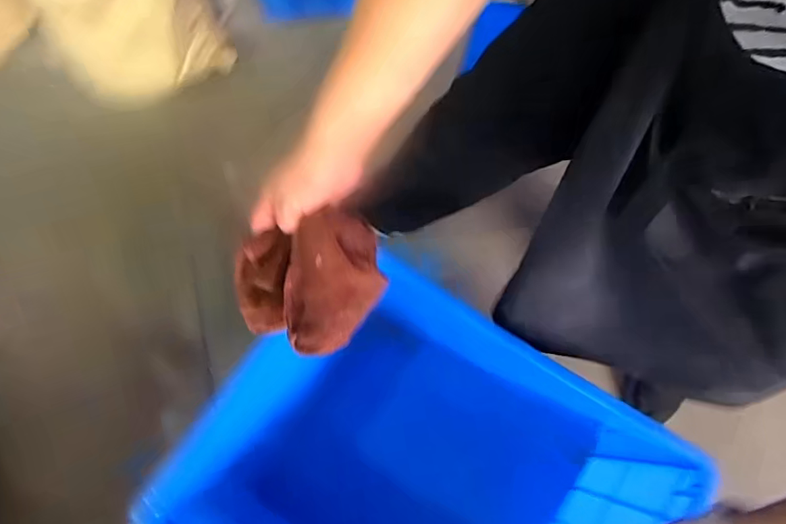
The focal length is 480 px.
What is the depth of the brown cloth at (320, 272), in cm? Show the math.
Endpoints: (234, 281), (385, 281)
True size ≈ 14.8 cm
Size in the image = 385 − 234 = 151 px
Distance = focal length × true size / size in the image = 480 × 14.8 / 151 = 47.0 cm
